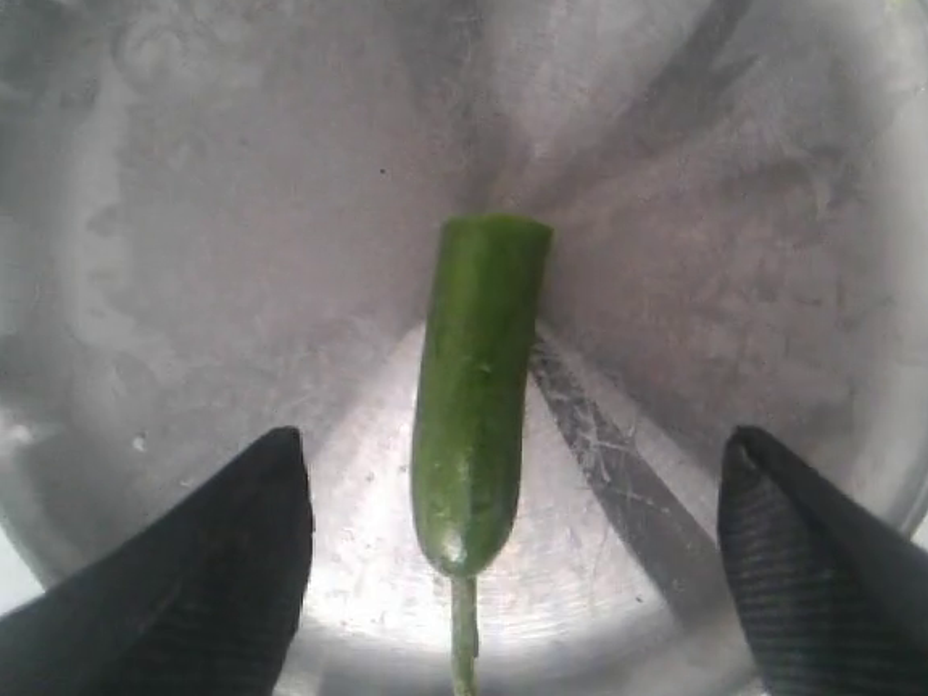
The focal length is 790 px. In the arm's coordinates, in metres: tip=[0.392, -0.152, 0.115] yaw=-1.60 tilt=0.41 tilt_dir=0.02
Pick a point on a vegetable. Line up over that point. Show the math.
Vegetable: pixel (468, 437)
Going straight down, the gripper lands at: (519, 421)
Offset right in the picture: about -0.012 m
Offset up in the picture: about -0.003 m
Picture right, in the arm's axes = (cos(yaw), sin(yaw)) = (cos(-1.60), sin(-1.60)) = (-0.029, -1.000)
Picture up, in the arm's axes = (-sin(yaw), cos(yaw)) = (1.000, -0.029)
Move = offset right * picture right + offset up * picture up = -0.012 * (-0.029, -1.000) + (-0.003) * (1.000, -0.029) = (-0.003, 0.012) m
New position = tip + move = (0.392, -0.152) + (-0.003, 0.012) = (0.389, -0.140) m
Length of the move = sqrt((-0.003)^2 + 0.012^2) = 0.012 m
Lined up already (within 0.02 m)? 0.012 < 0.02, so yes
